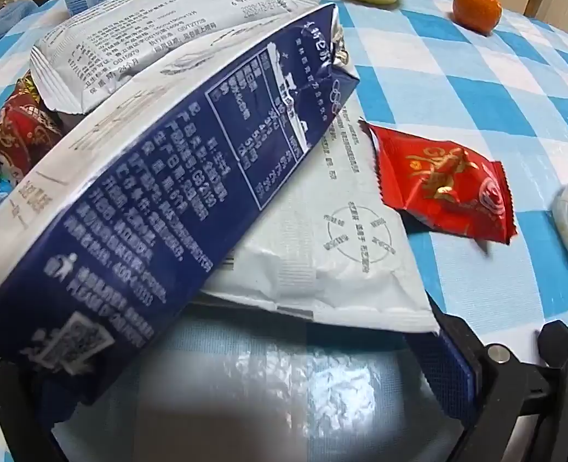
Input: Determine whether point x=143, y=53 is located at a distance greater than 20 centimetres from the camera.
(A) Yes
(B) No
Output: (B)
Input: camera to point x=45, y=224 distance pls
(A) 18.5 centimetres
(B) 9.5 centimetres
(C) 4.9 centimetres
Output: (C)
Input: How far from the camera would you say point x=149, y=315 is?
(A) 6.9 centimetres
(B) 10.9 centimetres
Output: (A)
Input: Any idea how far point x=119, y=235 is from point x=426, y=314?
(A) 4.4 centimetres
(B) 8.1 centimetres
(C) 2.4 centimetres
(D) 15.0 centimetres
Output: (B)
